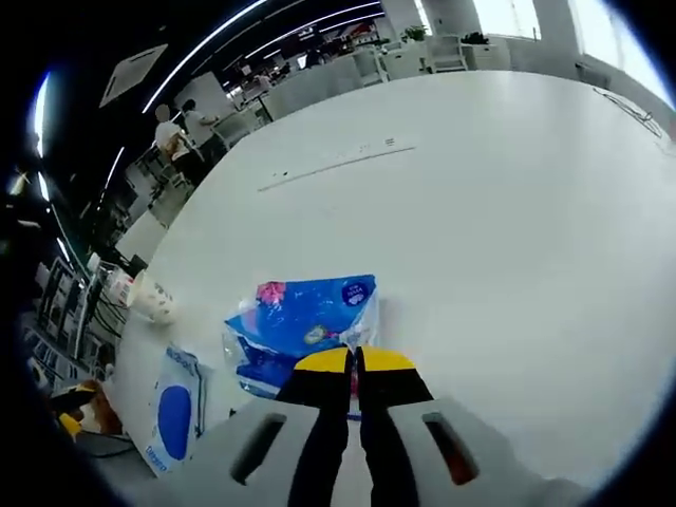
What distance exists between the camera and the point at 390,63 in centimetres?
207.3

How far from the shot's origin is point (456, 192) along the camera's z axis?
0.223m

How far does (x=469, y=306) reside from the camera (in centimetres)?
14.9

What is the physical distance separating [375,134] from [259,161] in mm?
335

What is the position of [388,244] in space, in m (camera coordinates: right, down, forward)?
(0.039, -0.003, 0.215)

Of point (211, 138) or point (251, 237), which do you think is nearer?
point (251, 237)

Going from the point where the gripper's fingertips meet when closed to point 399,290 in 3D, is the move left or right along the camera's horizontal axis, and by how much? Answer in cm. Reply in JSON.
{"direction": "right", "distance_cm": 3.2}

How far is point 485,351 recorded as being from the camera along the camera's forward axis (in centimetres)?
12.4

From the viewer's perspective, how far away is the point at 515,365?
10.7 cm

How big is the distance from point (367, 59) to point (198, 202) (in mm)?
2402

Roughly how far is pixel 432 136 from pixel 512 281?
0.269 metres

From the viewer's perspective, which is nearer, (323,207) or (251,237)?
(323,207)

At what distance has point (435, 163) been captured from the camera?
26.8 centimetres

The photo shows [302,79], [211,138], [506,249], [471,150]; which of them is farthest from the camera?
[211,138]

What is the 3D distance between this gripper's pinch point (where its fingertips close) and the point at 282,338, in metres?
0.064

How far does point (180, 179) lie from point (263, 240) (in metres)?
4.955

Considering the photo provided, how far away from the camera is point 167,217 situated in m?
3.311

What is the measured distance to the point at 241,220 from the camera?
0.363 meters

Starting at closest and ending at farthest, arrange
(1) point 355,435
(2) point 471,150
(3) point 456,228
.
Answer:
(1) point 355,435 → (3) point 456,228 → (2) point 471,150

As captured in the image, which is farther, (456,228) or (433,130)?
(433,130)

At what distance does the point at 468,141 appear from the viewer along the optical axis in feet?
0.906

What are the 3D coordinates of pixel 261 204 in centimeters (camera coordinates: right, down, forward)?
(-15.3, -7.6, 36.8)

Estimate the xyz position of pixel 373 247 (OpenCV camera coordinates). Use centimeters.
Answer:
(2.5, 0.0, 22.0)

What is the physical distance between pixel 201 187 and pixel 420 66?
3063 mm

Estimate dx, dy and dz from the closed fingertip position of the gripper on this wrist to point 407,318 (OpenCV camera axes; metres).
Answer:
(0.035, 0.000, 0.036)

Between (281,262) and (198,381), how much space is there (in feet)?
0.578

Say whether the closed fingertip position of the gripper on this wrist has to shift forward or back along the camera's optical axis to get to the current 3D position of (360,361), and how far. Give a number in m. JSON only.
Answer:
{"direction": "back", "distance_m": 0.037}
